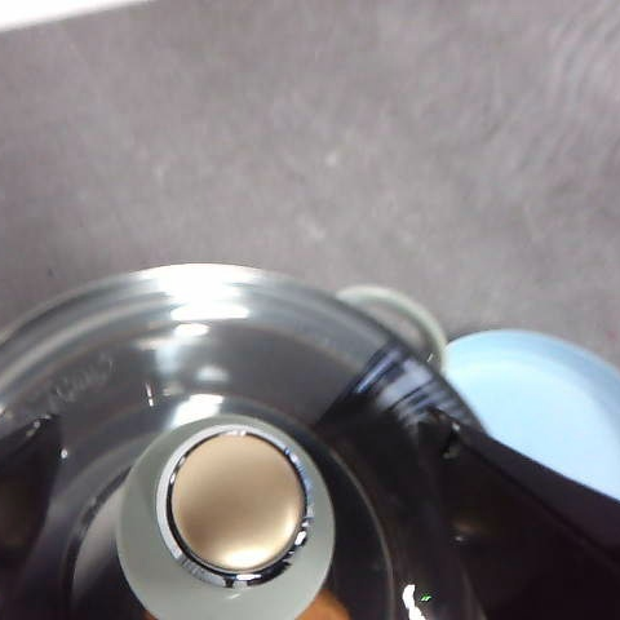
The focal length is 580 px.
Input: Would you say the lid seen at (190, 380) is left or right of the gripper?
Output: left
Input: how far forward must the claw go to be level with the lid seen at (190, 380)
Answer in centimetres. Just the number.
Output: 14.2
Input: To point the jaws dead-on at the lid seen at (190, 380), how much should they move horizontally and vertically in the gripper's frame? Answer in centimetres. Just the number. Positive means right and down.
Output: (-2.5, 6.1)
